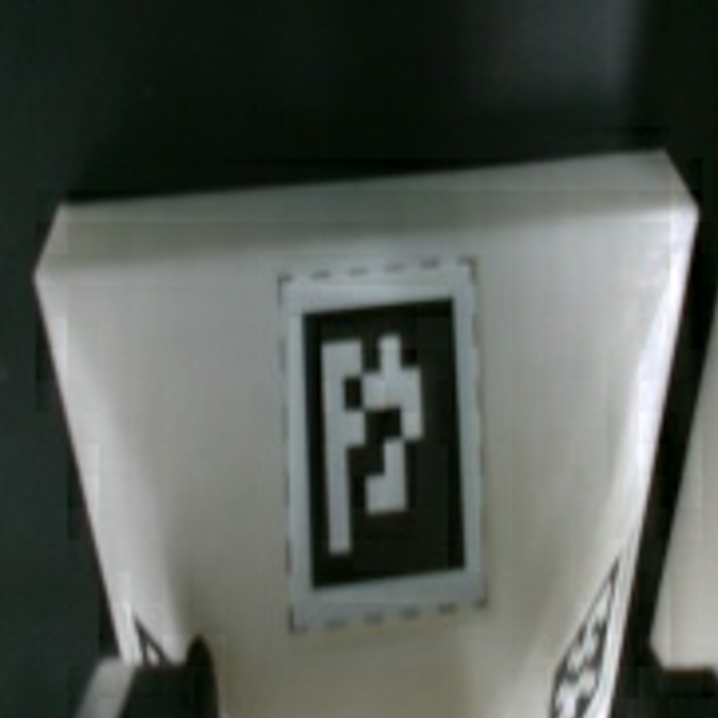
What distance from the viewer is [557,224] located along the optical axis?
3.18 inches

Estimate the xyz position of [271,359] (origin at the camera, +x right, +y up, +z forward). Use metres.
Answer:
(-0.011, 0.000, 0.081)

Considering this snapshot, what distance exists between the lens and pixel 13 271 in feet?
0.300

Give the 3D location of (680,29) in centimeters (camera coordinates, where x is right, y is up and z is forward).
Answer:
(4.4, 2.5, 8.4)

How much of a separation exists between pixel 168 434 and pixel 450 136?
0.044m

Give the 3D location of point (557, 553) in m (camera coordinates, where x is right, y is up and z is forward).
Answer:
(0.027, -0.015, 0.085)

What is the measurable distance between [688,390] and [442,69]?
0.054 meters

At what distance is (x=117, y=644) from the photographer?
117mm

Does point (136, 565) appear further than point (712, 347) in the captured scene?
No

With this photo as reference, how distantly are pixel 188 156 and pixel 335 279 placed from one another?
2.3 centimetres

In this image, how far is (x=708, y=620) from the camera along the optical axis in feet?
0.334

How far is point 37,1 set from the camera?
0.079 metres

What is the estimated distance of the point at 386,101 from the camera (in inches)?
3.36

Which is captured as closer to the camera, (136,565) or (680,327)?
(136,565)

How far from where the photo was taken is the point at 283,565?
0.271 ft

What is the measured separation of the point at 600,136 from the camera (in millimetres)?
88

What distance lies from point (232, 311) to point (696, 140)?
0.067 metres

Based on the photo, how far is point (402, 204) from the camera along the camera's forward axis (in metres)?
0.085

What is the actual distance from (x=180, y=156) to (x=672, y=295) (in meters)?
0.067
